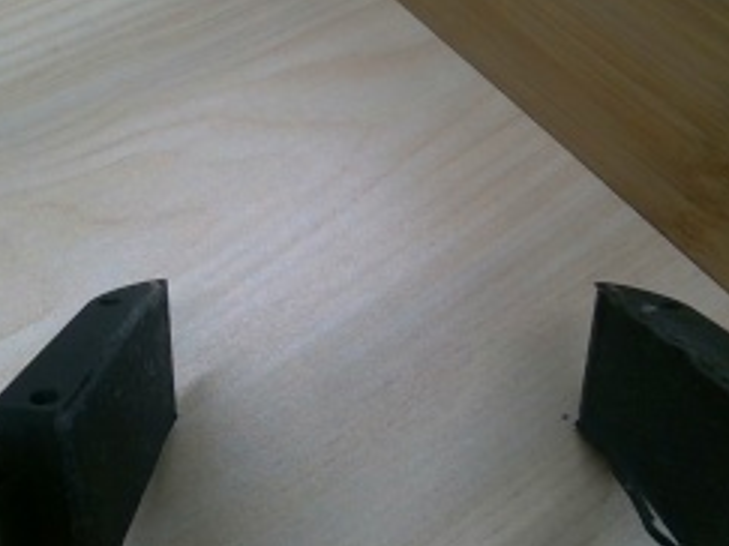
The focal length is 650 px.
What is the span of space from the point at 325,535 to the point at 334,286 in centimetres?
4.3

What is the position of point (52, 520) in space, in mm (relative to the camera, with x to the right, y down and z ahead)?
(-30, 24, 60)

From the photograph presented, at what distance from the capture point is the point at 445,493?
100mm

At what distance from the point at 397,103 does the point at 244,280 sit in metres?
0.05

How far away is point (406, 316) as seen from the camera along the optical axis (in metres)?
0.12

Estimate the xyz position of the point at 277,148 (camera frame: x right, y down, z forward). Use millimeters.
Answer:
(-18, -26, 135)

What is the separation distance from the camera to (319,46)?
151 mm

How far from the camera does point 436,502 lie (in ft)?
0.33

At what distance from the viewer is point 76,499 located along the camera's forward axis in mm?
60

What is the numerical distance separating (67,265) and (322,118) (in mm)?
60

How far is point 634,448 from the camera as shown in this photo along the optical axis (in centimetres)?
8.4

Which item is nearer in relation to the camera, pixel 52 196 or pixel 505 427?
pixel 505 427

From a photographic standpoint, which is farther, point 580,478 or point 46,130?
point 46,130

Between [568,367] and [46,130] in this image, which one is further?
[46,130]

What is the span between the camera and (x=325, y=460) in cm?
10.2

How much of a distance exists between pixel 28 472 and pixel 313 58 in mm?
114

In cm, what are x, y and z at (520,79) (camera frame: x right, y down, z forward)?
(3.2, -4.0, 13.8)

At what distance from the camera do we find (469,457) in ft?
0.34

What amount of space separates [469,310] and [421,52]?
67 mm

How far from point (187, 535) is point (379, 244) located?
0.06m

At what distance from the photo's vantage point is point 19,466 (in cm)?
5.9
